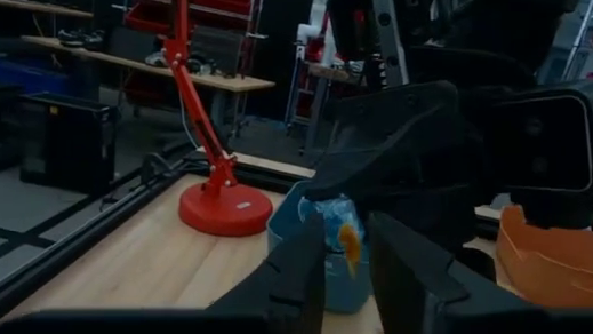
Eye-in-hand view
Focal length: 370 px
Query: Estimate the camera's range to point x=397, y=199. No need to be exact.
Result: About 15 centimetres
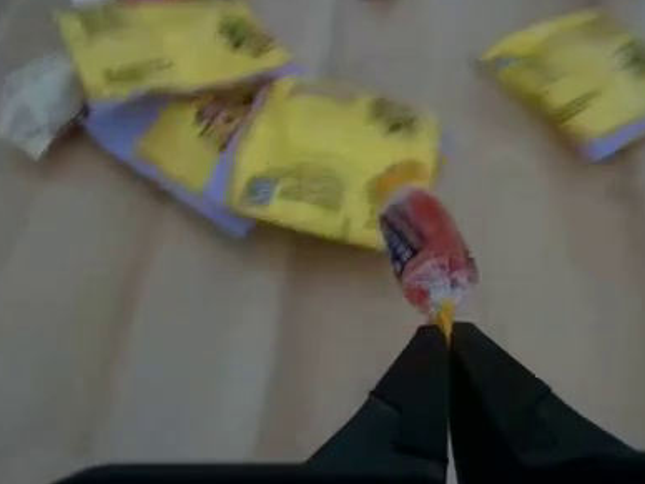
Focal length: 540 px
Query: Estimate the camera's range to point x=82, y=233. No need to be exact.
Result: About 20 centimetres
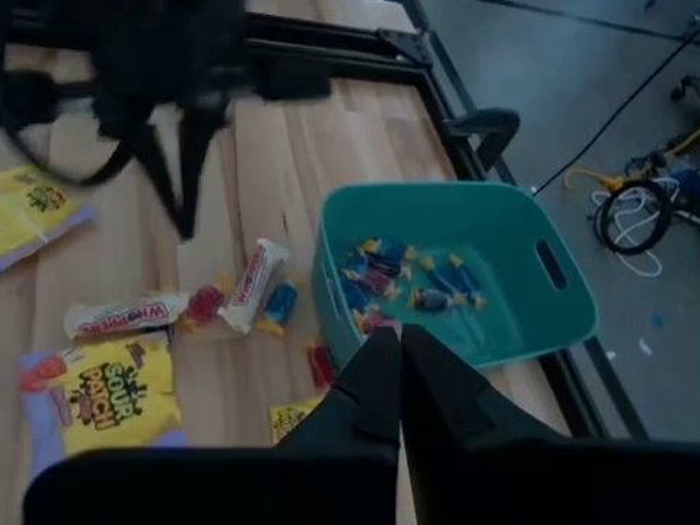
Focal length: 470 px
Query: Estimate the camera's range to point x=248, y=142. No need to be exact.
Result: About 45 centimetres
